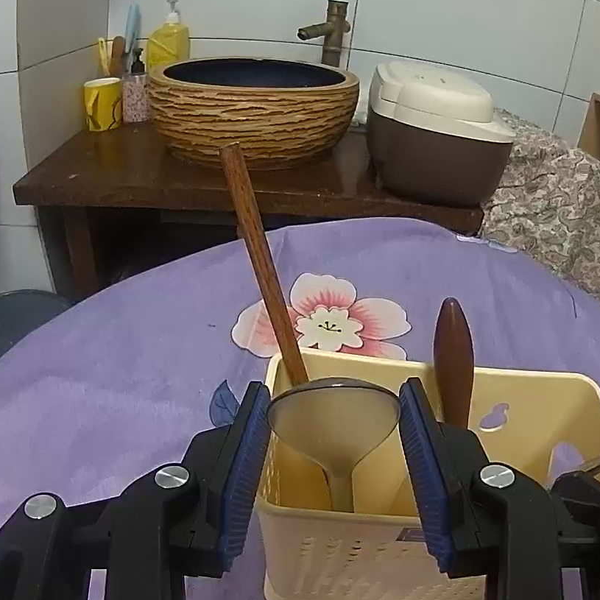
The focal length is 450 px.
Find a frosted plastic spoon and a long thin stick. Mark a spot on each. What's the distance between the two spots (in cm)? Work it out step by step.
Frosted plastic spoon: at (332, 419), depth: about 11.6 cm
Long thin stick: at (242, 193), depth: about 14.5 cm
Gap across the image: about 7.1 cm
Depth gap = 14.5 - 11.6 = 2.9 cm
Distance = sqrt(gap across the image^2 + depth gap^2) = sqrt(7.1^2 + 2.9^2) = 7.7 cm
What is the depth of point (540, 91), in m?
1.041
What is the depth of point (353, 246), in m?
0.510
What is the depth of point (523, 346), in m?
0.419
